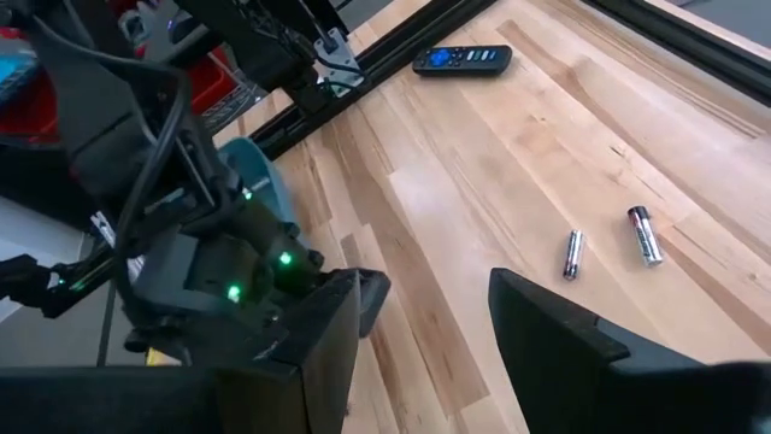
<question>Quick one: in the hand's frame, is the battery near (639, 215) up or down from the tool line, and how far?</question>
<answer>down: 5.6cm</answer>
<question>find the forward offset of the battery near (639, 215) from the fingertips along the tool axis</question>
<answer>about 21.1cm</answer>
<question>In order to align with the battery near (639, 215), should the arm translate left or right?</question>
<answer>right</answer>
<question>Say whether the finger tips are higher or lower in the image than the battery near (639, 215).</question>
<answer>lower</answer>
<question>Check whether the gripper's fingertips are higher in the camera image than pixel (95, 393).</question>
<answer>yes</answer>
